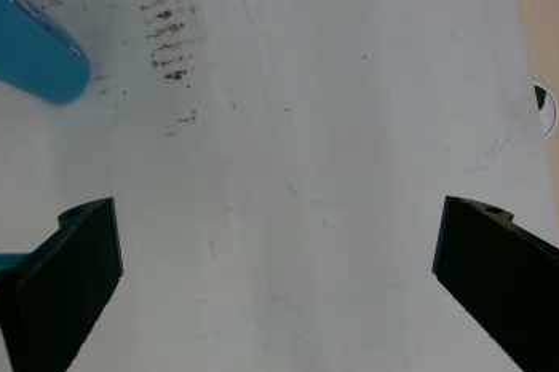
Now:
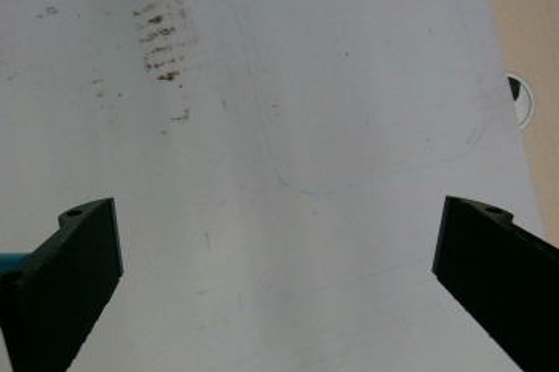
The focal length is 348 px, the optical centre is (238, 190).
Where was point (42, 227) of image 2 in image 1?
[44, 230]
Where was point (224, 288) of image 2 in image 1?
[227, 297]
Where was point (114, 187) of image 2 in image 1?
[117, 189]
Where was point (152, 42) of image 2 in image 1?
[160, 38]
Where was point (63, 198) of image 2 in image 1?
[64, 199]
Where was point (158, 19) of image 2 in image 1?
[167, 15]
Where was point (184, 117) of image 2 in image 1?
[191, 118]
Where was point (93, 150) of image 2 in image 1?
[95, 151]
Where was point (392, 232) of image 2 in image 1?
[404, 245]
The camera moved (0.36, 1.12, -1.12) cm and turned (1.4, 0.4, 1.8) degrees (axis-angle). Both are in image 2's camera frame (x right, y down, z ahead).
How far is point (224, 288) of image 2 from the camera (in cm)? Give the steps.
Same point in image 1: (227, 297)
Lens distortion: small
With the camera's turn undone = (227, 297) rotated by (-1.4, -0.4, -1.8) degrees = (228, 307)
Parallax in y = 307 - 288 = 19 px
Pixels from centre = 307 - 190 = 117 px
Depth = (focal length · move down - pixels from centre · move ahead) / parallax = (348 · 1.12 - 117 · (-1.12)) / 19 = (389.76 - (-131.04)) / 19 = 520.8 / 19 = 27.4 cm
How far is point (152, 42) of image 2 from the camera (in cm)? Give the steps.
Same point in image 1: (160, 38)
Lens distortion: small
With the camera's turn undone = (160, 38) rotated by (-1.4, -0.4, -1.8) degrees = (154, 50)
Parallax in y = 50 - 42 = 8 px, too small to triangulate
Depth ≈ 26.6 cm
